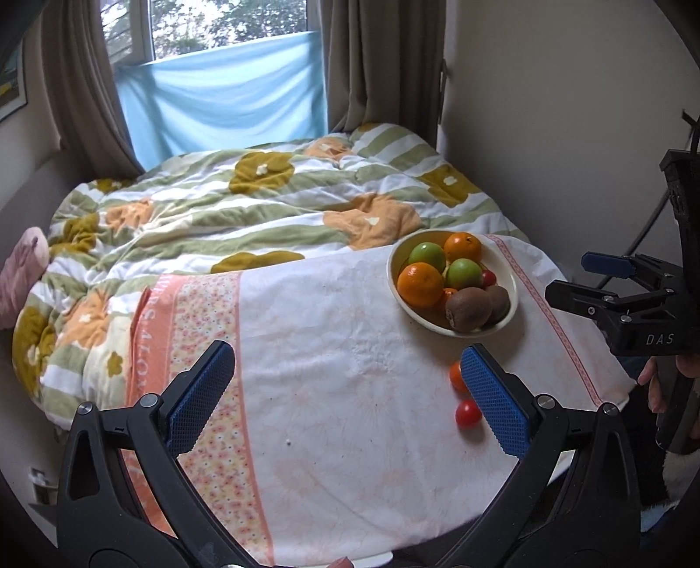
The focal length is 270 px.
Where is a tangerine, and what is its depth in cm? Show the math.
Location: (419, 285)
Edges: (404, 268), (437, 301)
Size in pixels = √((437 − 404)² + (301 − 268)²) = 47 px
Actual size ≈ 5.7 cm
Distance from the camera = focal length × actual size ÷ size in pixels = 270 × 5.7 ÷ 47 = 32.7 cm
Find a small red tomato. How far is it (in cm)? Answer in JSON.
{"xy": [467, 415], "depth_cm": 23.1}
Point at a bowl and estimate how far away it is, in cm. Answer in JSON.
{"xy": [494, 261], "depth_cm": 38.2}
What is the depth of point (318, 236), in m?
0.705
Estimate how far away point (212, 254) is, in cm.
68.9
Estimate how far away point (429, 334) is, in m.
0.326
